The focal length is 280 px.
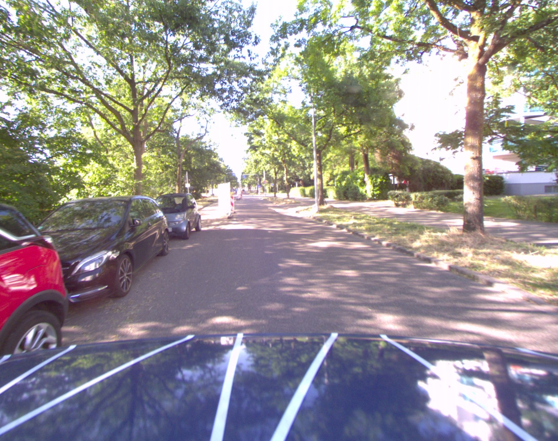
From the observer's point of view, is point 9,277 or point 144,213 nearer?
point 9,277

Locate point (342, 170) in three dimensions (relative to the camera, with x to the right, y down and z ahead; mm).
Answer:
(7249, -6069, 34134)

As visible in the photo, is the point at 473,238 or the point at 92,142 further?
the point at 92,142

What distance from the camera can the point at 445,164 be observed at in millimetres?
14321

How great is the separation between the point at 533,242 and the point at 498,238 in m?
0.72

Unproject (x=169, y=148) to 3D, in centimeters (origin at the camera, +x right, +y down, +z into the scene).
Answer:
(-1306, -851, 3081)

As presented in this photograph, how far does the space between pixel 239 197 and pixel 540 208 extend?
3677cm

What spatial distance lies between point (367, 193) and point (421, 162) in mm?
4766

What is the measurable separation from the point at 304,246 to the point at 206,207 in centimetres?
2100

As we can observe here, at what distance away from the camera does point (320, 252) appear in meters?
7.77

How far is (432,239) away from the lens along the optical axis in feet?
28.7

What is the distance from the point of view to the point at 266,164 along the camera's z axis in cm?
3900

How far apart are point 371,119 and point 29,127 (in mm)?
13384

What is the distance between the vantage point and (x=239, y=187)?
1710 inches

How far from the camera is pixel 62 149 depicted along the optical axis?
26.1 feet

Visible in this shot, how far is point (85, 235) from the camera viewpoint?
413 cm

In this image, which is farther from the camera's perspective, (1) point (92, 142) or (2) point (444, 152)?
(1) point (92, 142)

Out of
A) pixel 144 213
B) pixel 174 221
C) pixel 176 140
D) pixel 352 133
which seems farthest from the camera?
pixel 176 140

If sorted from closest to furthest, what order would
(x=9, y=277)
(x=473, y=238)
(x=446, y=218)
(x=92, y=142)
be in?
(x=9, y=277), (x=473, y=238), (x=446, y=218), (x=92, y=142)

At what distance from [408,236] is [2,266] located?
9455 millimetres

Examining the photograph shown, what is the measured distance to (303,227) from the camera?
1280cm

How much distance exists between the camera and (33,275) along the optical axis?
2.12 metres

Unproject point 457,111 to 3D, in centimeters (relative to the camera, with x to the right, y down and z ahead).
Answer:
(1920, -1211, 3260)
